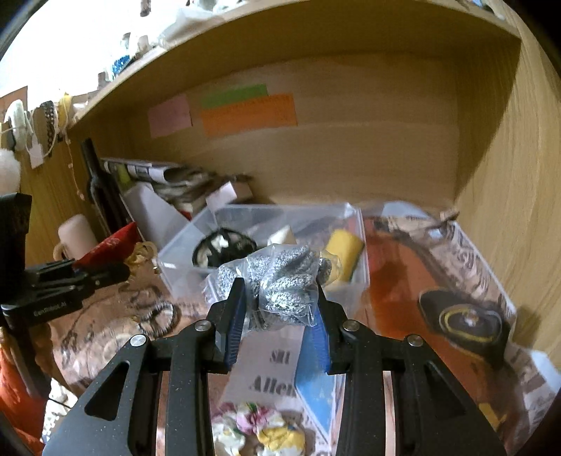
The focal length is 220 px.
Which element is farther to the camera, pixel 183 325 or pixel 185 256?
pixel 185 256

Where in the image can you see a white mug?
[75,233]

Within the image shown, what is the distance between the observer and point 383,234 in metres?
0.378

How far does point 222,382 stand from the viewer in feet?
0.565

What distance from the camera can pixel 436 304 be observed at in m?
0.208

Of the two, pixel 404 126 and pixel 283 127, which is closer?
pixel 404 126

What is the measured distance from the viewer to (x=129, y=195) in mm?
353

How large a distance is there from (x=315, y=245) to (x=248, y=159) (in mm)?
221

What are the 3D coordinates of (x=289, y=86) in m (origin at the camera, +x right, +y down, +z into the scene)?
(0.025, -0.262, 0.324)

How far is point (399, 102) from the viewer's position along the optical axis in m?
0.275

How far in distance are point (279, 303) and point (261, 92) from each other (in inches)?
15.01

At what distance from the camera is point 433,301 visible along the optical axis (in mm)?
214

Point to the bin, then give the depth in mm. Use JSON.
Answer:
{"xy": [361, 253], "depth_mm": 219}

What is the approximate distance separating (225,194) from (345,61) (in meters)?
0.333

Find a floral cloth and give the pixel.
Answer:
(259, 431)

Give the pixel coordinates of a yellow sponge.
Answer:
[341, 250]

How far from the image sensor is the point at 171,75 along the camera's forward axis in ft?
0.804

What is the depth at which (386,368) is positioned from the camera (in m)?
0.061

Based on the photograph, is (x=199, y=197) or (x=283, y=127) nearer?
(x=283, y=127)

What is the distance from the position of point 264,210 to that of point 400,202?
259 mm

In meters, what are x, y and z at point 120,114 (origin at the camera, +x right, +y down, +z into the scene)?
(-0.402, -0.307, 0.390)

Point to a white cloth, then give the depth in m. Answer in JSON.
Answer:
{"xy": [283, 235], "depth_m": 0.243}
